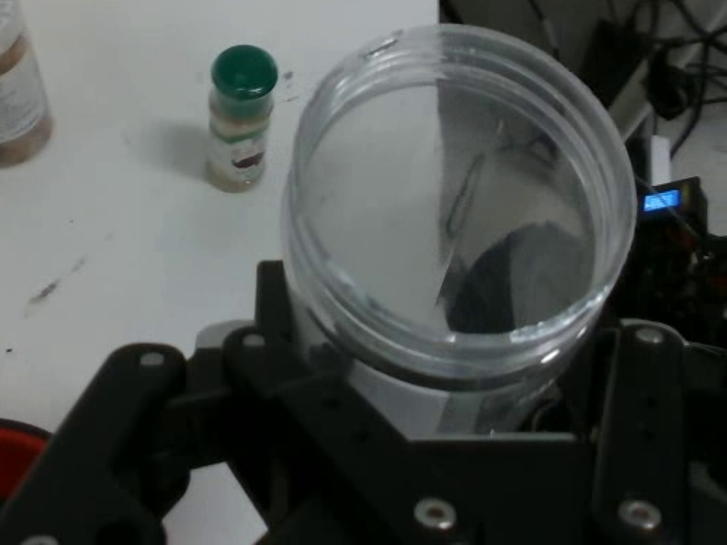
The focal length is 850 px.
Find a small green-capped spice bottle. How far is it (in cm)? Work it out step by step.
Position in the image: (245, 73)
Opposite edges: (210, 116), (268, 119)
Size in the image = √((268 − 210)² + (119 − 116)²) = 58 px
Real size ≈ 3.3 cm
Distance from the camera = focal length × real size / size in the image = 850 × 3.3 / 58 = 48.4 cm
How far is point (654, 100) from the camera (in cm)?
75.6
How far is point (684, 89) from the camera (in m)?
0.738
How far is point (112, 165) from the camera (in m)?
0.546
